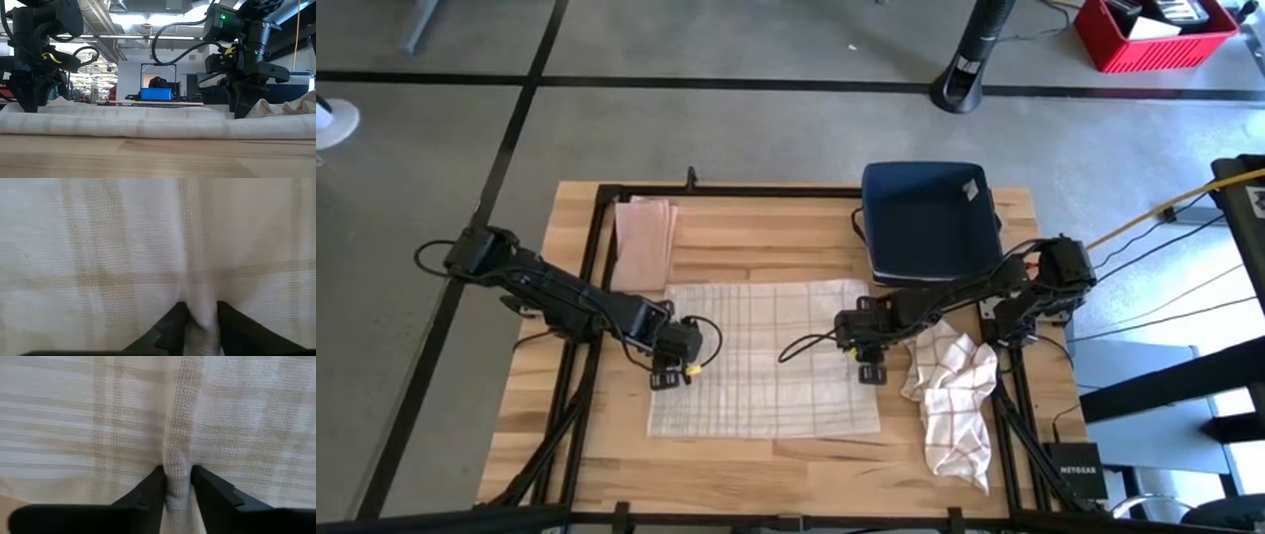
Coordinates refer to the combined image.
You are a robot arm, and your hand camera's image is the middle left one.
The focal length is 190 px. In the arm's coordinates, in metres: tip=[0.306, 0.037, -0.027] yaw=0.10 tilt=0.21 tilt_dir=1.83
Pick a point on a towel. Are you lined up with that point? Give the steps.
Towel: pixel (200, 321)
Where the gripper would land: (200, 313)
Gap right in the picture ≈ 0.000 m
Gap up in the picture ≈ -0.001 m
Picture right, in the arm's axes = (cos(yaw), sin(yaw)) = (cos(0.10), sin(0.10)) = (0.995, 0.100)
Picture up, in the arm's axes = (-sin(yaw), cos(yaw)) = (-0.100, 0.995)
Move = gap right × picture right + gap up × picture up = 0.000 × (0.995, 0.100) + (-0.001) × (-0.100, 0.995) = (0.000, -0.001) m
Target = tip + move = (0.306, 0.037) + (0.000, -0.001) = (0.306, 0.036) m
Distance to move = √(0.000² + (-0.001)²) = 0.001 m
Lined up (within 0.02 m)? 0.001 < 0.02, so yes
